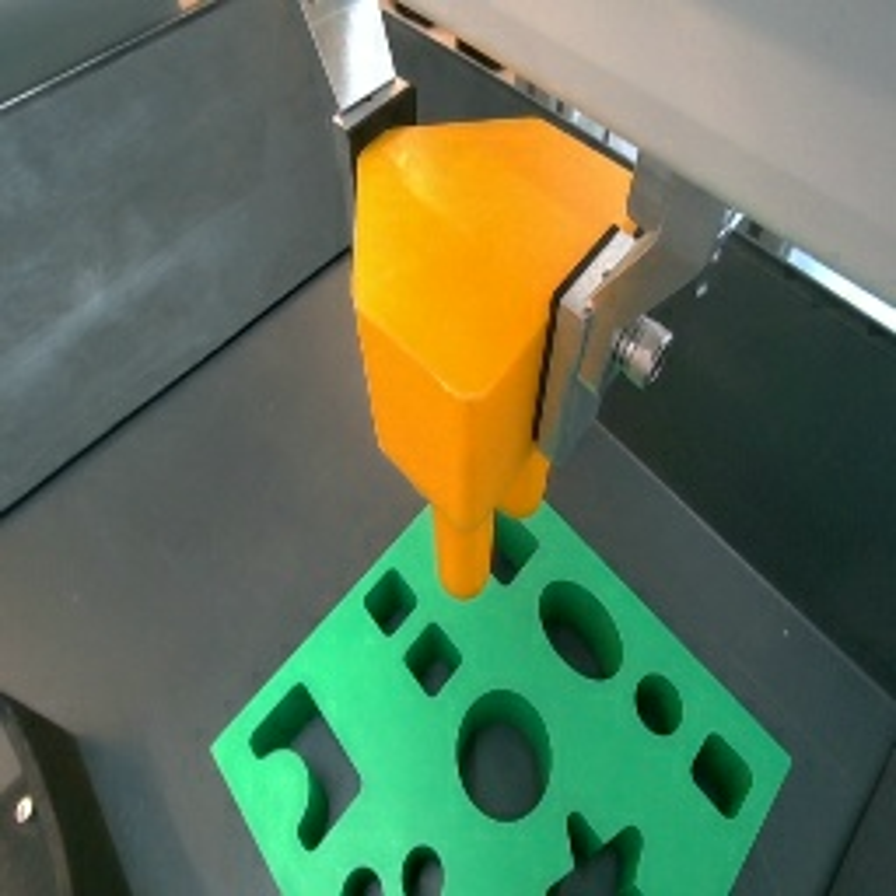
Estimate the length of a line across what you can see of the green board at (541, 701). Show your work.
Real size ≈ 28.0 cm
Edges: (253, 701), (736, 701)
Apparent size = 736 - 253 = 483 px
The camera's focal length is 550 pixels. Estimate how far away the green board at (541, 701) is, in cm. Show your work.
Depth = focal length × real size / apparent size = 550 × 28.0 / 483 = 31.9 cm
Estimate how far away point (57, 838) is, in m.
0.28
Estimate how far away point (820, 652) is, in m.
0.37
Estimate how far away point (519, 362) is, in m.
0.11
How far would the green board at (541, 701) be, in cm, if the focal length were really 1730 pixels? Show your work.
Depth = focal length × real size / apparent size = 1730 × 28.0 / 483 = 100.3 cm
